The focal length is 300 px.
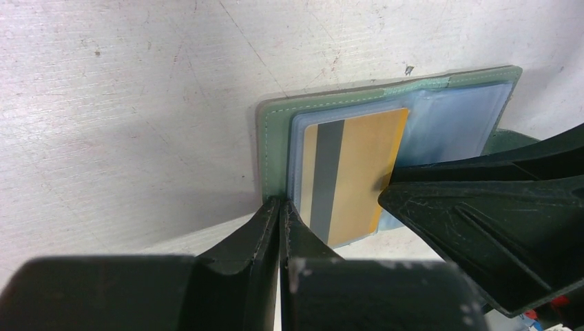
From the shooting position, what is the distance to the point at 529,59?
174 mm

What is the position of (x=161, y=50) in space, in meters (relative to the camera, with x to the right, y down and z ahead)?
(-0.042, -0.038, 0.096)

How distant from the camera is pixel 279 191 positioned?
0.146m

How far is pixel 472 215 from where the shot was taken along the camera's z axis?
13.7 centimetres

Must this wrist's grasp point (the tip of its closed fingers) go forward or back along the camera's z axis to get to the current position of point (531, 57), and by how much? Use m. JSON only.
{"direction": "forward", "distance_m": 0.025}

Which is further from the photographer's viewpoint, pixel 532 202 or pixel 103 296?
pixel 532 202

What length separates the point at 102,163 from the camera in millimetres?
107

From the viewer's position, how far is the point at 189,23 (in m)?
0.095

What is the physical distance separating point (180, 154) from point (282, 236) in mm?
55

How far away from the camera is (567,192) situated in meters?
0.118

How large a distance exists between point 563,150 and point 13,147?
0.221 meters

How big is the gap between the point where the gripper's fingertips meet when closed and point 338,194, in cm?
3.1

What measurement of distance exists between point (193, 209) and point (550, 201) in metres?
0.151

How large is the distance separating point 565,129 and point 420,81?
7.46 inches

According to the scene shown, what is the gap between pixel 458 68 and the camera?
0.507 ft

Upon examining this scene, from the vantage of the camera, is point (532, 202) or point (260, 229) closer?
point (260, 229)

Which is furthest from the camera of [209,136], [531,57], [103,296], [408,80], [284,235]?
[531,57]

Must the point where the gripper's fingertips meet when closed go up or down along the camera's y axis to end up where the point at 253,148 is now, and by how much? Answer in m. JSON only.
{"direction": "up", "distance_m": 0.026}

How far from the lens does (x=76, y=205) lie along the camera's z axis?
112 mm

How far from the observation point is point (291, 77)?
0.119 meters

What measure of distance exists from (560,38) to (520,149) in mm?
81

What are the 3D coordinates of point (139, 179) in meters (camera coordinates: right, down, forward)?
(-0.059, 0.004, 0.117)

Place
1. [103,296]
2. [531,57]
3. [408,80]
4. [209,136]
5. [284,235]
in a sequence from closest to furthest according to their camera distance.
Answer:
[103,296]
[284,235]
[209,136]
[408,80]
[531,57]

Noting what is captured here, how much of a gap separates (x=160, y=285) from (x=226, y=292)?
0.63 inches

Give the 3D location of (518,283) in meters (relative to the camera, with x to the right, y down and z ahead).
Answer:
(0.106, 0.053, 0.137)

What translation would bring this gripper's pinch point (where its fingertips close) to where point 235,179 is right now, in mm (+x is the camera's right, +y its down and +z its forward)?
(-20, -12, -14)

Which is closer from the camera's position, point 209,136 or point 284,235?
point 284,235
